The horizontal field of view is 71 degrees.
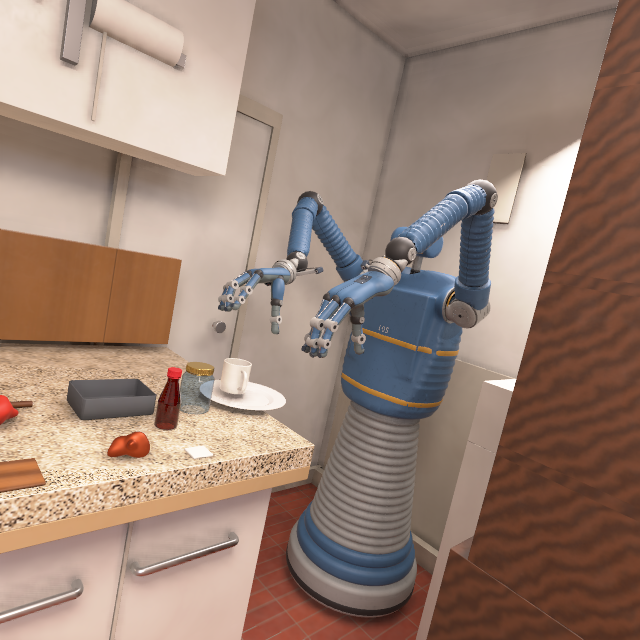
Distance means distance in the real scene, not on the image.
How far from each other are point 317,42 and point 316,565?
241.7 centimetres

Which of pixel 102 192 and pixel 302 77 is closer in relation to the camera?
pixel 102 192

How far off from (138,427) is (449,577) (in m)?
0.783

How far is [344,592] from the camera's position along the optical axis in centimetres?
178.6

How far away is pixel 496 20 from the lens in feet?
6.839

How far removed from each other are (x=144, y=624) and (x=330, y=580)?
918 mm

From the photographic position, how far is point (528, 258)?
6.646ft

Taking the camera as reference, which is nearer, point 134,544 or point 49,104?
point 134,544

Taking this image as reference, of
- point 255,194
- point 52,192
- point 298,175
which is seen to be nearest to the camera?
point 52,192

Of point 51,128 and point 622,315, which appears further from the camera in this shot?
point 51,128

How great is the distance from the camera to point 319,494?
199.3 centimetres

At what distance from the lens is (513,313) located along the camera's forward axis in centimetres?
205.9

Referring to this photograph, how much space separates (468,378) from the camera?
7.162 ft

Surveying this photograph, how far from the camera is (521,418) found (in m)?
0.855

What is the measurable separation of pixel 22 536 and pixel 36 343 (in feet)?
3.676

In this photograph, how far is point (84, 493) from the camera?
2.671 feet

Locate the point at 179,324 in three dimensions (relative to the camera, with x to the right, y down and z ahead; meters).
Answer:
(-0.630, 0.020, 2.001)

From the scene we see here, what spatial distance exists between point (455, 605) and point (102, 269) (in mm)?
1470

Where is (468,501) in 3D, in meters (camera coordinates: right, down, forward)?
(0.516, 0.631, 1.550)

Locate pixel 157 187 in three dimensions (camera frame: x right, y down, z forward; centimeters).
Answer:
(-65.6, -53.5, 179.9)

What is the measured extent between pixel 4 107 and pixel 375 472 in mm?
1753

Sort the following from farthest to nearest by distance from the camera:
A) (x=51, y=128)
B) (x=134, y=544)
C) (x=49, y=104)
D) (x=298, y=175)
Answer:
1. (x=298, y=175)
2. (x=51, y=128)
3. (x=49, y=104)
4. (x=134, y=544)

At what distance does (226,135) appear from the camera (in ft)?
5.265
